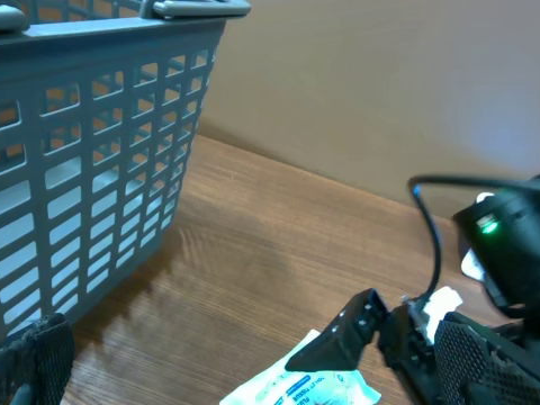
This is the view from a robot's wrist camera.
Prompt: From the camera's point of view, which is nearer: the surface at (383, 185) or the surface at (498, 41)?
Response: Should be the surface at (498, 41).

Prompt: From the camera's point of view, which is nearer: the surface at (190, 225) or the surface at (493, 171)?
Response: Should be the surface at (190, 225).

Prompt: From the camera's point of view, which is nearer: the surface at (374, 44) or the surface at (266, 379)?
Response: Should be the surface at (266, 379).

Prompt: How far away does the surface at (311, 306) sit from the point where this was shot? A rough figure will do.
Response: I'd say 0.42 metres.

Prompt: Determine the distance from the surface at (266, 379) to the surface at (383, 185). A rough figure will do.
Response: My estimate is 0.45 metres.

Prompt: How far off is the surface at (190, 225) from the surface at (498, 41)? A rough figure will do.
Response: 0.50 metres

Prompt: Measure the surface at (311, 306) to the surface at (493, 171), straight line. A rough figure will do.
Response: Roughly 0.41 metres.

